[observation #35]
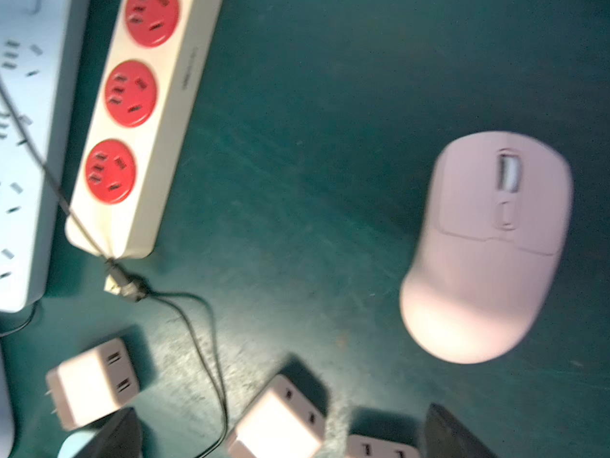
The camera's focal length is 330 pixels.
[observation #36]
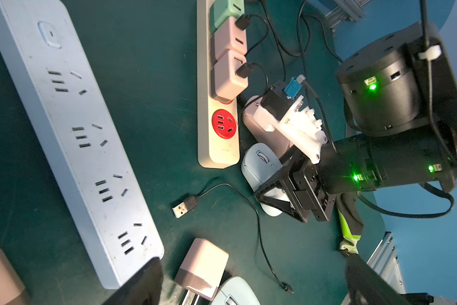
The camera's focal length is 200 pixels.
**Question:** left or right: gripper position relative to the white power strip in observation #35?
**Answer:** right

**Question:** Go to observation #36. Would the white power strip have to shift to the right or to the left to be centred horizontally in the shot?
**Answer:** right

